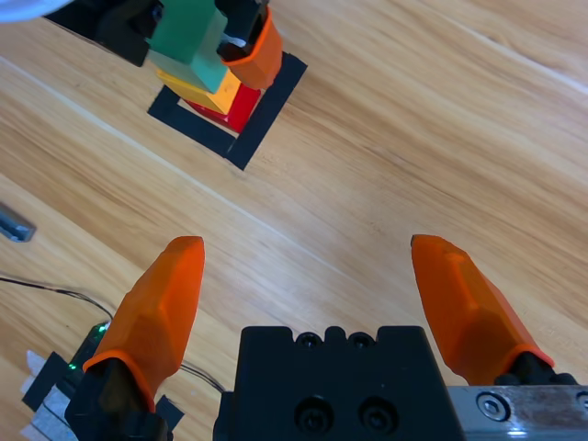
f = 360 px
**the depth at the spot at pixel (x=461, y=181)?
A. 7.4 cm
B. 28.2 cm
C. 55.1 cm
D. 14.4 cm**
B.

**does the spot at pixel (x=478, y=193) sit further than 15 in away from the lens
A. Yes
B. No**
B.

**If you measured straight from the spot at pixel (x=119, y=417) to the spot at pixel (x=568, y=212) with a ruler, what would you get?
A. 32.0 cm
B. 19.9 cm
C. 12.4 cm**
A.

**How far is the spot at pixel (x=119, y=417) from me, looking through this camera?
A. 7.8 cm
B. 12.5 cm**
A.

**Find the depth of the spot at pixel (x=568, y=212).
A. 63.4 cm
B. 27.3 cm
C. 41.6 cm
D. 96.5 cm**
B.

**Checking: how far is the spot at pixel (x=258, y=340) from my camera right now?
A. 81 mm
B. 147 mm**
A.

